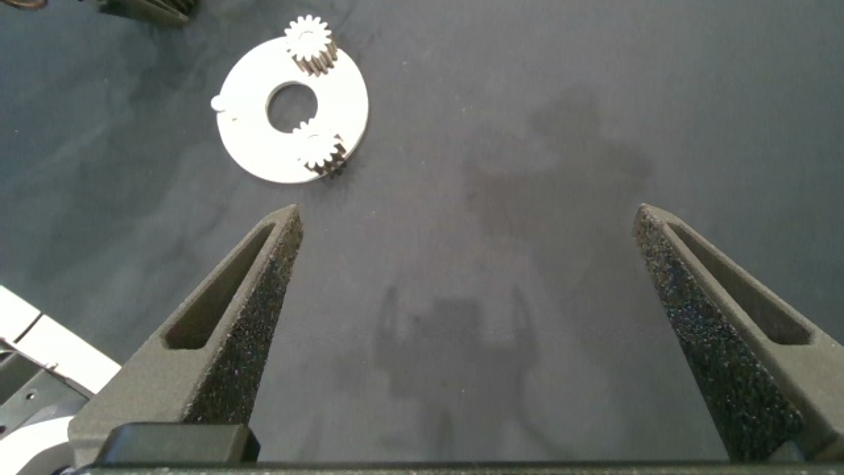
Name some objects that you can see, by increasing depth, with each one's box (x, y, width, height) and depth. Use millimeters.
- black plastic part: [95, 424, 165, 40], 60 mm
- black plastic part: [634, 205, 210, 257], 71 mm
- black plastic part: [69, 206, 233, 260], 73 mm
- white plastic gear: [285, 15, 53, 60], 360 mm
- white plastic gear: [291, 123, 55, 50], 370 mm
- white ring plate: [211, 37, 157, 146], 381 mm

